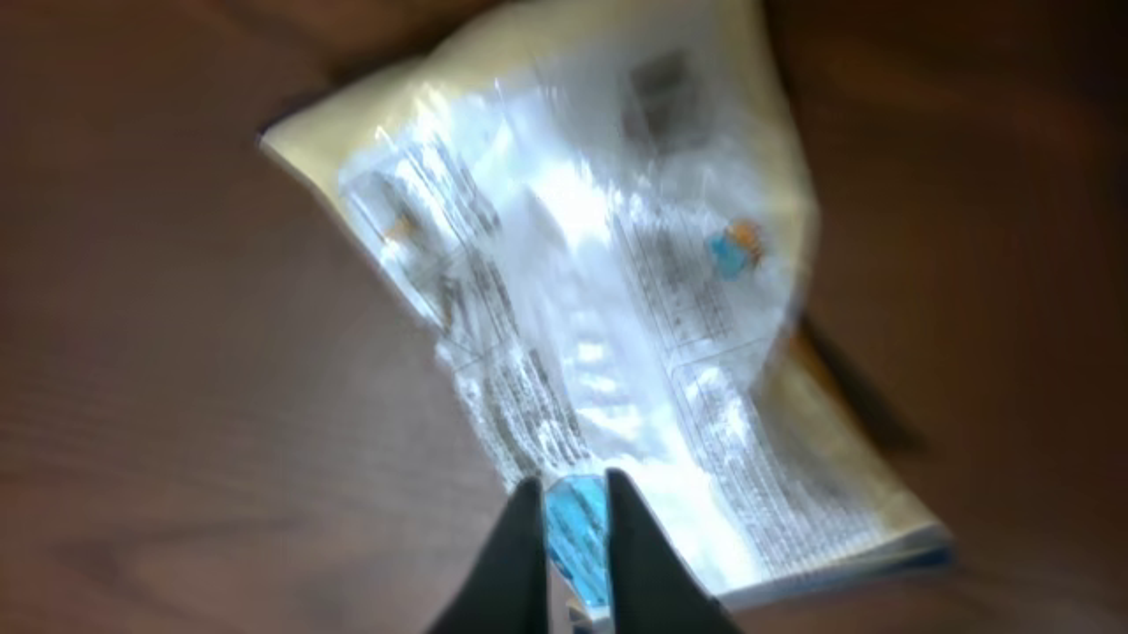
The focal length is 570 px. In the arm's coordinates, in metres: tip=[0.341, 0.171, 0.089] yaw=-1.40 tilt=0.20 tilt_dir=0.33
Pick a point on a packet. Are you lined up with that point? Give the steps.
Packet: at (600, 300)
Going straight down, the gripper lands at: (568, 361)
Gap right in the picture ≈ 0.008 m
Gap up in the picture ≈ 0.020 m
Picture right, in the arm's axes = (cos(yaw), sin(yaw)) = (cos(-1.40), sin(-1.40)) = (0.170, -0.985)
Picture up, in the arm's axes = (-sin(yaw), cos(yaw)) = (0.985, 0.170)
Move = gap right × picture right + gap up × picture up = 0.008 × (0.170, -0.985) + 0.020 × (0.985, 0.170) = (0.021, -0.004) m
New position = tip + move = (0.341, 0.171) + (0.021, -0.004) = (0.362, 0.167) m
Distance to move = √(0.021² + (-0.004)²) = 0.021 m
Lined up (within 0.02 m)? 0.021 ≥ 0.02, so no
